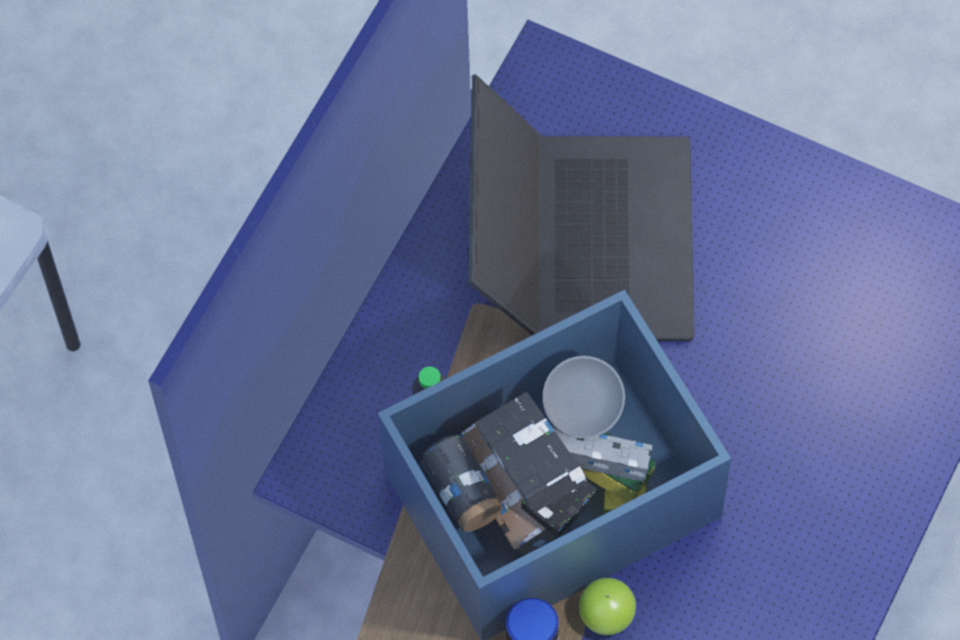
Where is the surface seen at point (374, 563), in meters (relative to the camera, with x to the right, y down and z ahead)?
(-0.188, 0.434, 5.355)

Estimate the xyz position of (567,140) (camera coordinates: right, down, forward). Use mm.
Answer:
(136, -278, 4651)

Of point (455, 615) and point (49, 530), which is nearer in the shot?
point (455, 615)

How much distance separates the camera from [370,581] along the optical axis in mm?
5340

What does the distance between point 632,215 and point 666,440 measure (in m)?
0.38

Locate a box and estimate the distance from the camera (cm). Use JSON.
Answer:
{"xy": [531, 452], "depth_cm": 420.4}

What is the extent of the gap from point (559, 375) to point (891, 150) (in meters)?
1.60

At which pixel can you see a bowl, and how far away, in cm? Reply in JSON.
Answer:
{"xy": [583, 397], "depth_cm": 431.6}

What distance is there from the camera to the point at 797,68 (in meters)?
5.78

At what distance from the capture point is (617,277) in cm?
454.8

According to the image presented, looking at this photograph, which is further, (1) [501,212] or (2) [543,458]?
(1) [501,212]

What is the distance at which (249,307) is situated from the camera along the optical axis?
4.42 metres

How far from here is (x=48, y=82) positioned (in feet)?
19.01

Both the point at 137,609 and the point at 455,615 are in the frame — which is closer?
the point at 455,615

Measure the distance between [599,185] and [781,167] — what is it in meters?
0.28

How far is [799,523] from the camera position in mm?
4385

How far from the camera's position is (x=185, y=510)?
4617 millimetres

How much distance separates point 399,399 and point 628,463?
0.40 metres

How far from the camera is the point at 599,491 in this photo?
440.7 centimetres
